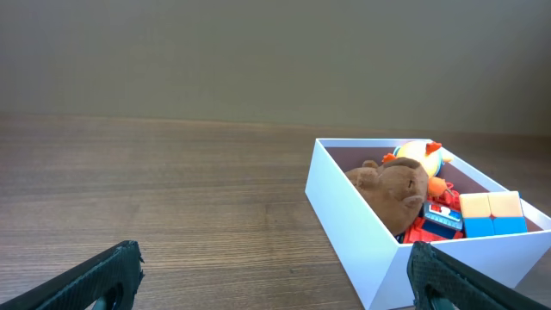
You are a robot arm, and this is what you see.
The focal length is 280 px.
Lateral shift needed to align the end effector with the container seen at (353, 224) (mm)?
right by 79 mm

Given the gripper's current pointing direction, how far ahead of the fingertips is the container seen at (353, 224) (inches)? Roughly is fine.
6 in

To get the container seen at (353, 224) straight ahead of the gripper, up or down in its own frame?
down

